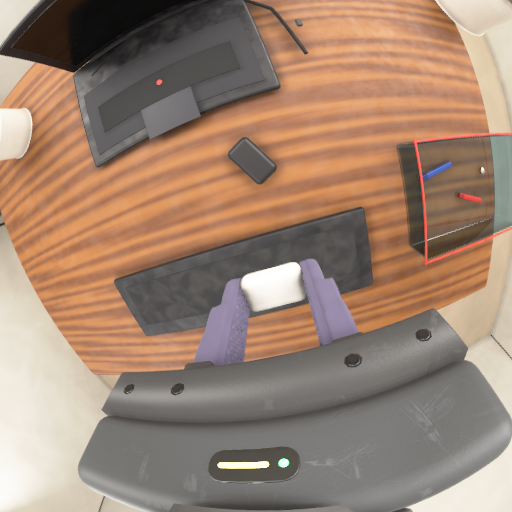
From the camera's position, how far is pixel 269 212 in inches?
21.26

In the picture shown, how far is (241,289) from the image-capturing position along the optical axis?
140 millimetres

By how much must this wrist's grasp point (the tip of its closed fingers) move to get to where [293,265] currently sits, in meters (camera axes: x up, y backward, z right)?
(0.012, 0.014, 0.010)

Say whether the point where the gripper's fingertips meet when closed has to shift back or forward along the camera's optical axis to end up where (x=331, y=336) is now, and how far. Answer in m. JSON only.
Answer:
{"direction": "back", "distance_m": 0.073}

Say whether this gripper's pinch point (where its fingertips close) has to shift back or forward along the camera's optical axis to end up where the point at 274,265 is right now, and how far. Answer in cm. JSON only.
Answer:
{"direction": "forward", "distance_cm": 41.2}

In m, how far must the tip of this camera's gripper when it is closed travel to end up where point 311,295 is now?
0.046

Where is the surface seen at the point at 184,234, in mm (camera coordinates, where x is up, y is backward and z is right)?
(54, -569, -179)

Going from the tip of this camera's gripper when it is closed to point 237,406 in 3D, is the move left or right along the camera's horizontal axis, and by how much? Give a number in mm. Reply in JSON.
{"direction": "left", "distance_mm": 16}

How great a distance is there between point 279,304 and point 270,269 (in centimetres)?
2.2

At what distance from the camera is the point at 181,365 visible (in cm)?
76.5

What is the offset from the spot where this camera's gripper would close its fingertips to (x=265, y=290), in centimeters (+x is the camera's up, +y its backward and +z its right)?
(-0.3, 1.3, -0.6)

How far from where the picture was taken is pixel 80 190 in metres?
0.527

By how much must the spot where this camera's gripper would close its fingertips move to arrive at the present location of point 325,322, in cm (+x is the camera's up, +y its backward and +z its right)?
(-0.9, 6.4, 1.6)

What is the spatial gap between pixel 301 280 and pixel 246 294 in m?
0.034

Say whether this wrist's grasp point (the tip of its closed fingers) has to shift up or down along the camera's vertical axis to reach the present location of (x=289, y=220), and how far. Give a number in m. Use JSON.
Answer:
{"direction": "up", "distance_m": 0.101}

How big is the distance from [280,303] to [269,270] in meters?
0.021

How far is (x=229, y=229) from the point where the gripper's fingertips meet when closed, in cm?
42.3

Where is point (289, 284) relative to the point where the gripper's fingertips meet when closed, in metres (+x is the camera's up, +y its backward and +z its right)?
(0.001, 0.016, 0.008)

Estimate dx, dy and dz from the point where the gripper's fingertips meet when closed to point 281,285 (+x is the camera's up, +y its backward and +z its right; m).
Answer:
(0.000, 0.015, 0.003)

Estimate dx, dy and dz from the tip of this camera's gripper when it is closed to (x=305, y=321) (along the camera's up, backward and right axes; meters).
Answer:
(-0.174, -0.507, 0.133)
